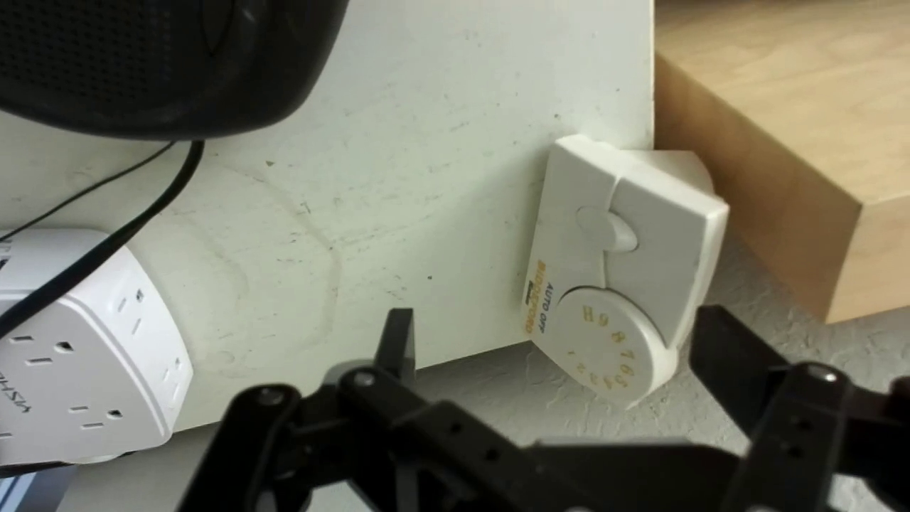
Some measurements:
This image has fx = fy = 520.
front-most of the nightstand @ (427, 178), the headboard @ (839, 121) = headboard
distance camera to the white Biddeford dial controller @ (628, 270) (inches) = 8
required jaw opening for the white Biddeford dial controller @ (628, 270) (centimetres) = 8
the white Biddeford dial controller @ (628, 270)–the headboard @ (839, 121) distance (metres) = 0.08
